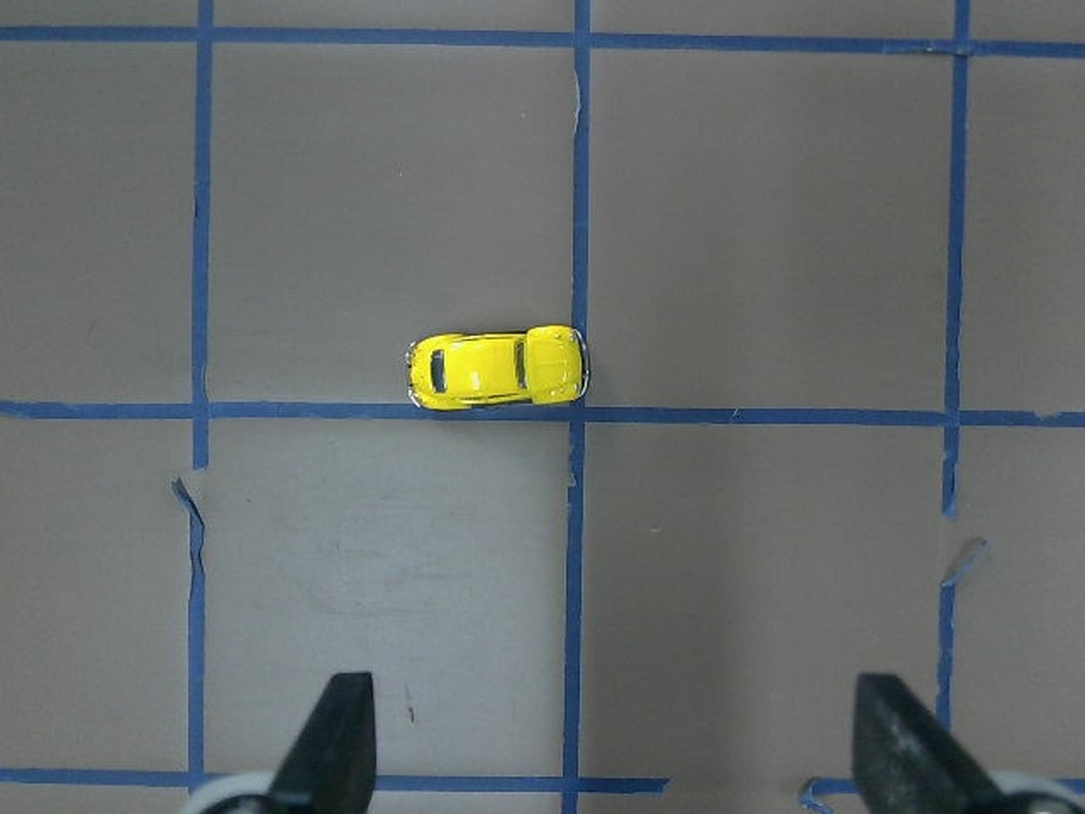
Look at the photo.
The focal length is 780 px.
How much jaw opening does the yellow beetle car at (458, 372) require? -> 42 millimetres
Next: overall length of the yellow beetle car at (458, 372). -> 111 millimetres
